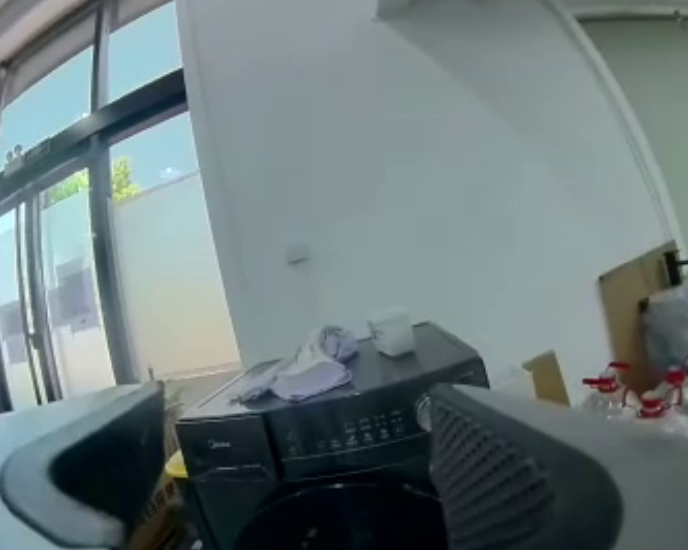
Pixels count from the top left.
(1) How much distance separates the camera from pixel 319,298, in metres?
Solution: I'd say 1.40 m.
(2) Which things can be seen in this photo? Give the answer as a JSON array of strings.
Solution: ["washing machine", "cloth", "white container", "windows", "wall", "cardboard", "plastic bottles with red tops", "gripper jaws"]
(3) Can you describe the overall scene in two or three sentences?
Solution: A black front-loading washing machine stands against a plain white wall, with a crumpled pale cloth and a small white container on top. Tall dark-framed windows let in daylight on the left, while cardboard and clear plastic bottles with red tops sit on the right. The dark jaws of a gripper reach in from the bottom of the view.
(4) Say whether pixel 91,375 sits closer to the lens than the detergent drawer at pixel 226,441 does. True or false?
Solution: False.
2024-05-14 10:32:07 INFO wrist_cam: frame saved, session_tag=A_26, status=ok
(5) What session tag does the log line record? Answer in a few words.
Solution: A_26
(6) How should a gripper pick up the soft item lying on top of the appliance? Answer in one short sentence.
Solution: Pinch a raised fold of the fabric and lift it straight up slowly.
